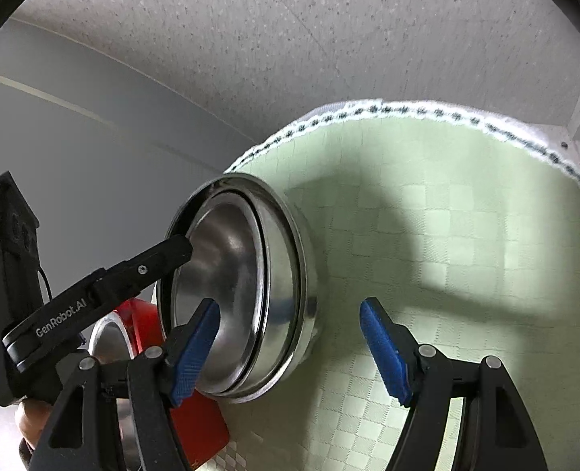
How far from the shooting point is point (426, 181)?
0.444 feet

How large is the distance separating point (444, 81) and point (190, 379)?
1.15 meters

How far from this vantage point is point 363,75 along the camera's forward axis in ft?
2.71

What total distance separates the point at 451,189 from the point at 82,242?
108.5 cm

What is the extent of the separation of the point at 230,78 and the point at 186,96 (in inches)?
11.33

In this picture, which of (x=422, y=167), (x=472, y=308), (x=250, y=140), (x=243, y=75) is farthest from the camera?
(x=250, y=140)

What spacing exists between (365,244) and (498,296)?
9.3 cm

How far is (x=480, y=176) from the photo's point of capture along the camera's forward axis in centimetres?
11.4

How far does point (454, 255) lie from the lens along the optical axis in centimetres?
12.0

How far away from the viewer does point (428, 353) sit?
0.07 metres

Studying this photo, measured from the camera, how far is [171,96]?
0.97 metres

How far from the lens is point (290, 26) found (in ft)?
2.04

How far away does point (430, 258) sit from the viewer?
12.8 centimetres

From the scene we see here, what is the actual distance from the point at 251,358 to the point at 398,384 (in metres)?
0.08

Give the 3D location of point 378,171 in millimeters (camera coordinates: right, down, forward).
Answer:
(60, -44, 156)

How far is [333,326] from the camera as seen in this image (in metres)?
0.16

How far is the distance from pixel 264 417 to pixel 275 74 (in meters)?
1.11

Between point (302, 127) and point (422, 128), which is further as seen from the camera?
point (302, 127)

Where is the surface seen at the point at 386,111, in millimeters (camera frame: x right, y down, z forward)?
(72, -93, 157)

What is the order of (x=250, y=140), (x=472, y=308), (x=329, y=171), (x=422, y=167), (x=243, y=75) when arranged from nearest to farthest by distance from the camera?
(x=472, y=308)
(x=422, y=167)
(x=329, y=171)
(x=243, y=75)
(x=250, y=140)

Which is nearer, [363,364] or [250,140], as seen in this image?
[363,364]

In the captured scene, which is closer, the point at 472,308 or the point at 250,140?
the point at 472,308

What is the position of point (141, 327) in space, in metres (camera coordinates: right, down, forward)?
(-0.128, 0.079, 0.175)
